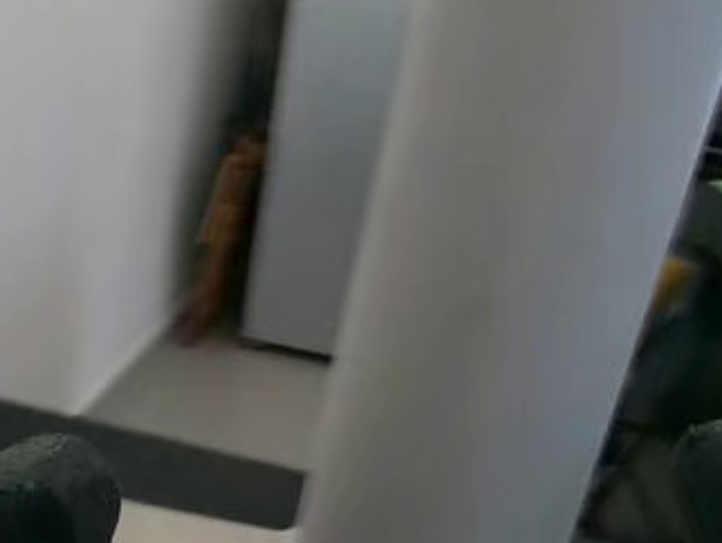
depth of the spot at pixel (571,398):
0.090 m
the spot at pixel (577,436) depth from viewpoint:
0.092 m
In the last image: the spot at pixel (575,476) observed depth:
0.093 m
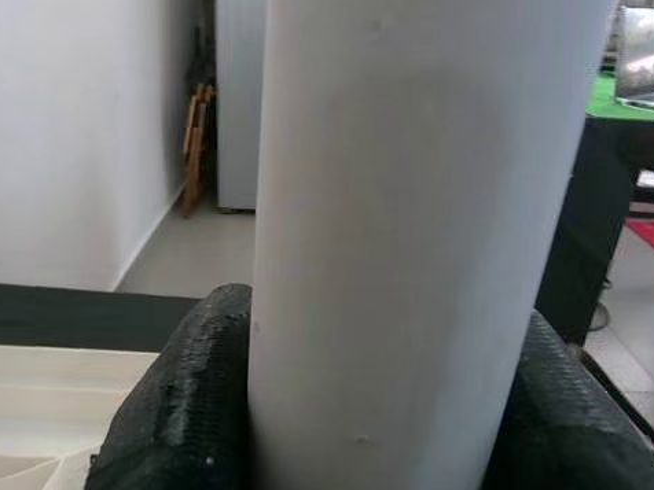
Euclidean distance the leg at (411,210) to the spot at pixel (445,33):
0.017 m
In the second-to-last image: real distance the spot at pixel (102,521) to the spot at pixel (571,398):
0.050 m
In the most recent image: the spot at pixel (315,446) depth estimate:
0.061 m
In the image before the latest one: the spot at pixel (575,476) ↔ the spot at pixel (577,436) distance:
0.005 m
